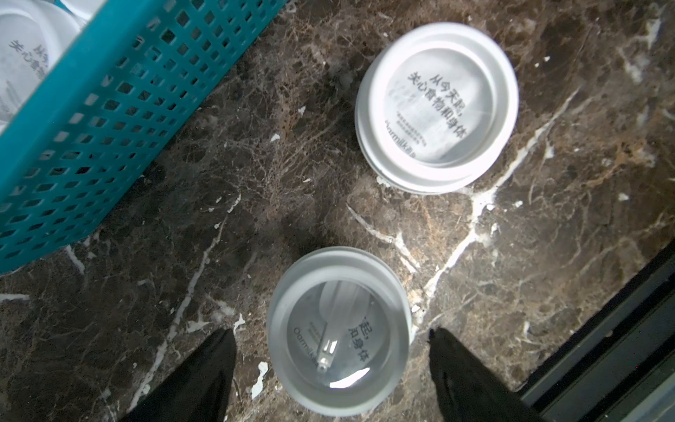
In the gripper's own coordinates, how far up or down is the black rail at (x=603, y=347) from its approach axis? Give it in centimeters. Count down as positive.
7.8
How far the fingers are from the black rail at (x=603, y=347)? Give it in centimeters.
21.9
